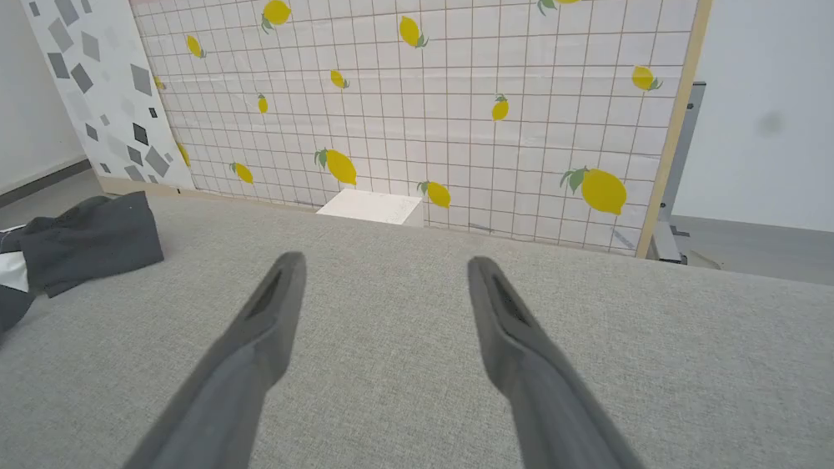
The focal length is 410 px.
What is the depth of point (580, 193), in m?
0.815
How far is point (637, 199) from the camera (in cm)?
77.4
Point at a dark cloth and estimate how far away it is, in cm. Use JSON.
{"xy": [83, 244], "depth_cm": 40.0}
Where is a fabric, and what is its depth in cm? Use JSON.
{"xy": [740, 368], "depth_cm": 24.1}
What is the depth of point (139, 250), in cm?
40.8
